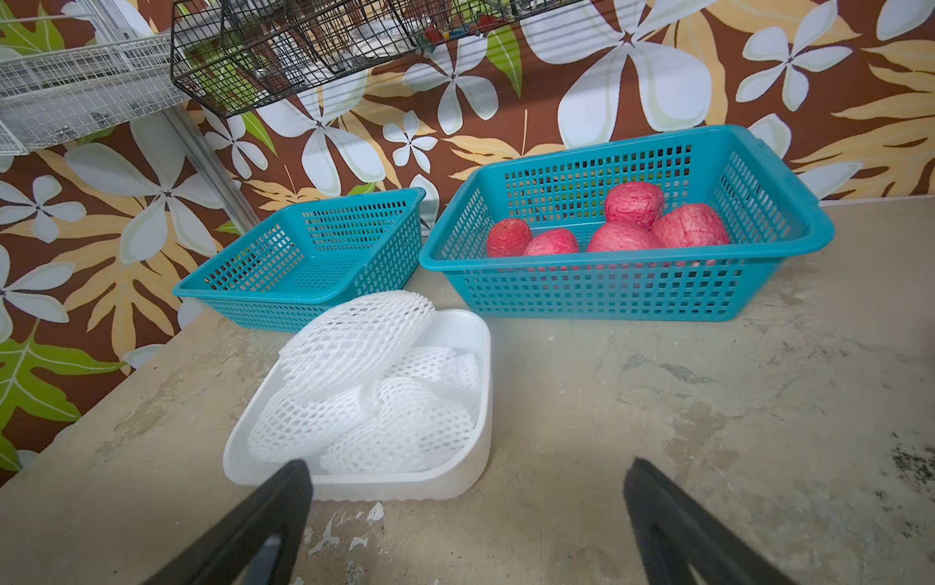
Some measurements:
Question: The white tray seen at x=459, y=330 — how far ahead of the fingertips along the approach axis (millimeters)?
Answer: About 232 millimeters, forward only.

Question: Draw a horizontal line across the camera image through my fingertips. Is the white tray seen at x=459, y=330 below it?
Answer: No.

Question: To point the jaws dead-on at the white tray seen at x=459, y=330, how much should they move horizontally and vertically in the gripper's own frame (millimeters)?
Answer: You'd move 9 millimeters to the left and 102 millimeters down.

